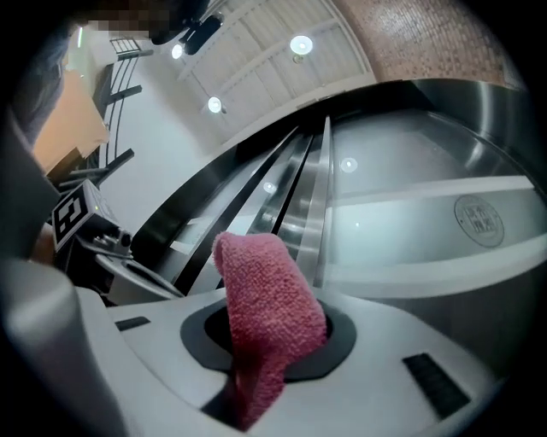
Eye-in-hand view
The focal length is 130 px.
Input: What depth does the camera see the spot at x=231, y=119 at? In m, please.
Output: roughly 3.698 m
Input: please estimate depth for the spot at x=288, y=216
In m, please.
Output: roughly 0.307 m
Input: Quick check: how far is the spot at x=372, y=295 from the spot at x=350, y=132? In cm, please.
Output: roughly 76.3 cm
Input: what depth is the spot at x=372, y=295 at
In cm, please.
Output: roughly 13.4 cm
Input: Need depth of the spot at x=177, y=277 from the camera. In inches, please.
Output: roughly 8.1 in
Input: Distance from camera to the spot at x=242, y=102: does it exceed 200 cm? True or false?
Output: true
